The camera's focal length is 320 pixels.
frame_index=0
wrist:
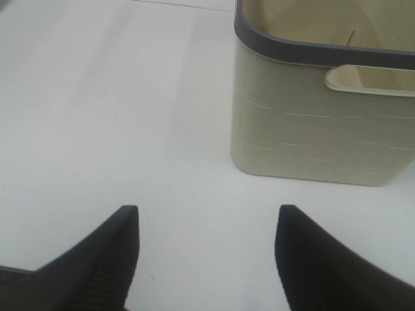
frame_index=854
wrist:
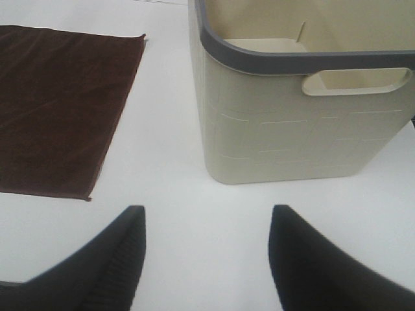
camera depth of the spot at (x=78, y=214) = 14.9 inches
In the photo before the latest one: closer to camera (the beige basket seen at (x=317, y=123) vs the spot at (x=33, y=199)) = the beige basket seen at (x=317, y=123)
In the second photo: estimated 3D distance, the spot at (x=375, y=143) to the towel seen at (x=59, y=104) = 16.6 inches
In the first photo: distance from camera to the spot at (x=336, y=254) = 3.3 inches
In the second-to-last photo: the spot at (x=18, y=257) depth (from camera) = 13.7 inches
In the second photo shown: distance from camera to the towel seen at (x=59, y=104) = 18.8 inches
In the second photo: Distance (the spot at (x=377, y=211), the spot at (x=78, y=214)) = 14.1 inches
